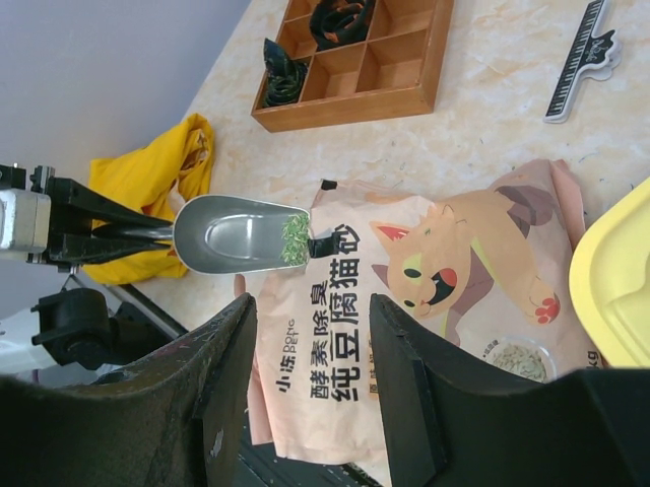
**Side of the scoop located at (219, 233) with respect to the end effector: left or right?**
left

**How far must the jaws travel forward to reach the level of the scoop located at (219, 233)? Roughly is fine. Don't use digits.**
two hundred one millimetres

